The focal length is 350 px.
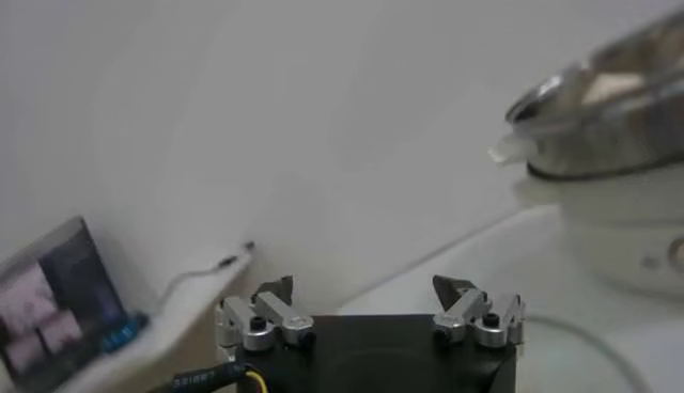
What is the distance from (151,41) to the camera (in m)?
0.692

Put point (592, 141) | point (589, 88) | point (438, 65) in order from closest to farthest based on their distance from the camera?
point (592, 141) < point (589, 88) < point (438, 65)

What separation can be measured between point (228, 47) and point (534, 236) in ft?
2.166

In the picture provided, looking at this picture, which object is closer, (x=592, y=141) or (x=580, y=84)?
(x=592, y=141)

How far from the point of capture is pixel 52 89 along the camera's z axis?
0.732 m

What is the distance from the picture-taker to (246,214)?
2.465 ft

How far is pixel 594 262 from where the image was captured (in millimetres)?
403

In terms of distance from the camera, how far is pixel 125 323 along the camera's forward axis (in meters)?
0.550

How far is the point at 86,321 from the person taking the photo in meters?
0.768

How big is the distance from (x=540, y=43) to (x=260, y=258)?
69.3 cm

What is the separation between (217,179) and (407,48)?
464 mm

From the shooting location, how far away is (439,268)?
665 mm

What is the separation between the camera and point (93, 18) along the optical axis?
2.266 feet

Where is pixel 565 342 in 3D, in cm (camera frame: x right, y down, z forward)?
(23.4, 15.1, 36.9)

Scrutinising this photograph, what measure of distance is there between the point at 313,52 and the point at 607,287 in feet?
1.940

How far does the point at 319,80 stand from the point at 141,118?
15.08 inches

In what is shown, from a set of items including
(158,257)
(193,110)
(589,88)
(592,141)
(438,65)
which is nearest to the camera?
(592,141)

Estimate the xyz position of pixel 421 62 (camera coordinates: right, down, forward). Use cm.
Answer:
(14.3, -25.6, 65.4)

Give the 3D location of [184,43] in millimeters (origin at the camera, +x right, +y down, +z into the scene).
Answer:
(-318, -309, 688)

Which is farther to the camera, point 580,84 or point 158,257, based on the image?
point 158,257

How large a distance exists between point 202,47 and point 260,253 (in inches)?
17.14

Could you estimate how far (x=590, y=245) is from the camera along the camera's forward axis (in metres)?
0.390
